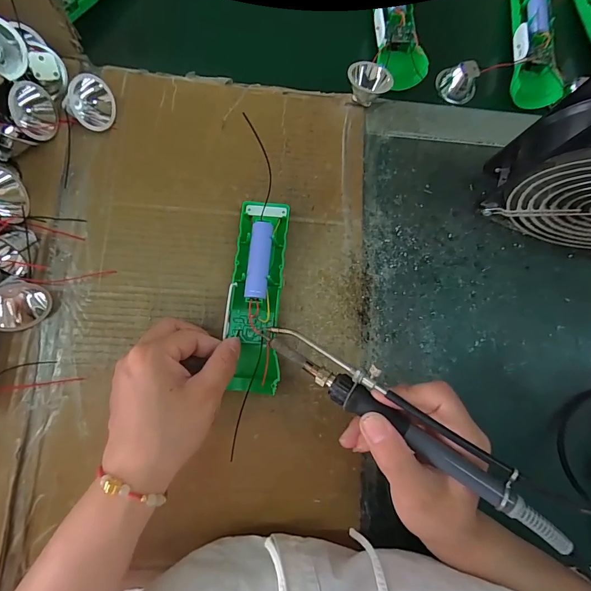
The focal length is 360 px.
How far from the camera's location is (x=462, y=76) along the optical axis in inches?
13.64

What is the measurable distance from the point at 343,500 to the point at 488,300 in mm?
222

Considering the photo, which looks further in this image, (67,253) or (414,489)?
(67,253)

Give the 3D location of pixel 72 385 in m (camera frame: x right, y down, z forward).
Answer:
(-0.178, 0.071, 0.284)

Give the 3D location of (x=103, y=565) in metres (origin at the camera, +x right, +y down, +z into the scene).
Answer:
(-0.100, 0.139, 0.188)

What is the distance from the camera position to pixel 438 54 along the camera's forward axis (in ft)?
1.426

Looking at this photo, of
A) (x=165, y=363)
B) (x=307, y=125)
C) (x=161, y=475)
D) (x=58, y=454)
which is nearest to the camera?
(x=161, y=475)

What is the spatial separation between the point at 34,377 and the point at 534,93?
1.695 ft

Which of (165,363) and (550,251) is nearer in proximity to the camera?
(165,363)

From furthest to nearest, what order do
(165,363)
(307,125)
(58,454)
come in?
(307,125) → (58,454) → (165,363)

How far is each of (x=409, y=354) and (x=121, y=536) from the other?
0.254 m

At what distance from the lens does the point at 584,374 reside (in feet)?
1.129

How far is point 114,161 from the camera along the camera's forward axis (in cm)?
31.2

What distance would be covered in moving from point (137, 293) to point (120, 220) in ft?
0.216

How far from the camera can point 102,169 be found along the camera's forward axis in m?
0.310

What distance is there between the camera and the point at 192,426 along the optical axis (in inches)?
8.60

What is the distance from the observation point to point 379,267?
33.9 centimetres

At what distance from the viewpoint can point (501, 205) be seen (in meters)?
0.323

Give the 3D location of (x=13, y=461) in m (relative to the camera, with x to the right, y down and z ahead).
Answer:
(-0.207, 0.122, 0.262)

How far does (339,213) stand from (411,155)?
9.6cm

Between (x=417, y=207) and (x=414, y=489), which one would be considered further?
(x=417, y=207)

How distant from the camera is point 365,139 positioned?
343mm

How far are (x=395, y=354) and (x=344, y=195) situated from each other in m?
0.155
